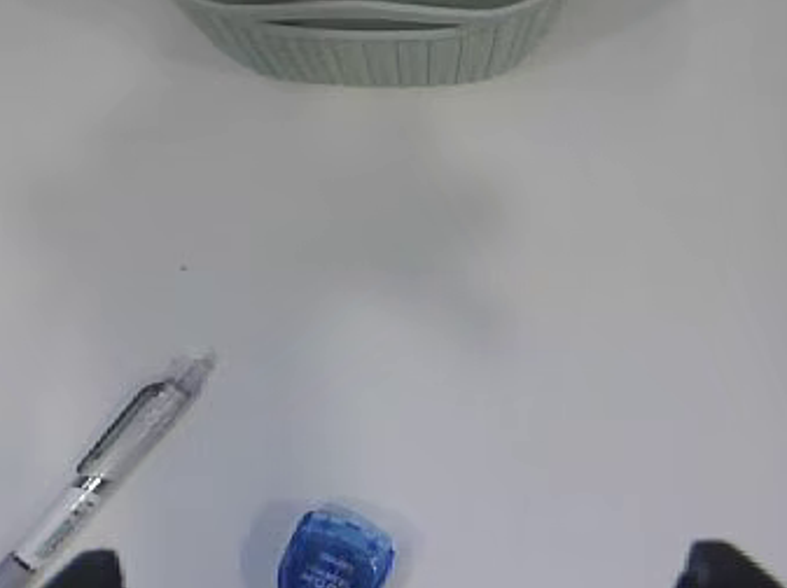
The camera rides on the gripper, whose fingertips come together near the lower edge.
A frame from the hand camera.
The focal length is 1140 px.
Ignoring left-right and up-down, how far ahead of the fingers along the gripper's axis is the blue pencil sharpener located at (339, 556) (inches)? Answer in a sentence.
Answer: The gripper's remaining advance to be level with the blue pencil sharpener located at (339, 556) is 9.2 inches.
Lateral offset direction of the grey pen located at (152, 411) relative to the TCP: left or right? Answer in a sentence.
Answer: For alignment with the grey pen located at (152, 411), the direction of travel is left.
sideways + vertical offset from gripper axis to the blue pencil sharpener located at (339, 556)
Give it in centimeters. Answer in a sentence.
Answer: The sideways and vertical offset from the gripper's axis to the blue pencil sharpener located at (339, 556) is 1.4 centimeters to the left and 16.2 centimeters down.
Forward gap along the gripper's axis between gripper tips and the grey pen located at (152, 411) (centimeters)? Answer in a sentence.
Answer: For the fingertips to be even with the grey pen located at (152, 411), the arm must advance 27.7 centimeters.
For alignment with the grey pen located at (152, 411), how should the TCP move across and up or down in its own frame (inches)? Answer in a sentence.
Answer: To center the grey pen located at (152, 411) on the tool axis, the gripper moves 3.3 inches to the left and 5.0 inches down.
